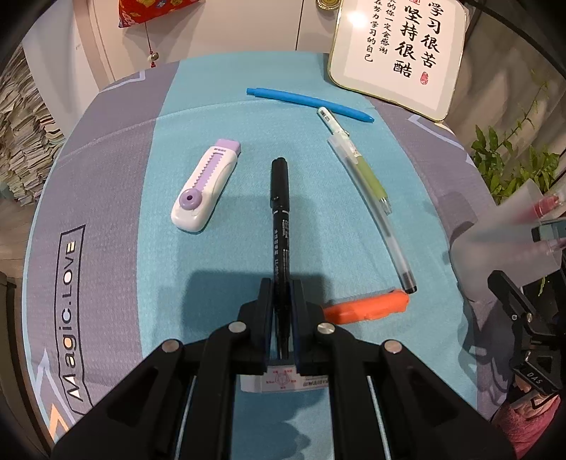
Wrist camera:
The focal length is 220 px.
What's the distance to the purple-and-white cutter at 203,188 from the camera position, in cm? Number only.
13.5
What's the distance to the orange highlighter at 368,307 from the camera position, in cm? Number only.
11.7
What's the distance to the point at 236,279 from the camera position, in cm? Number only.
12.8
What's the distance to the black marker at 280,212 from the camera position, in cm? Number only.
13.6
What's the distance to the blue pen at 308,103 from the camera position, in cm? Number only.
20.2
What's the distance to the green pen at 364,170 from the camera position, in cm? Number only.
16.4
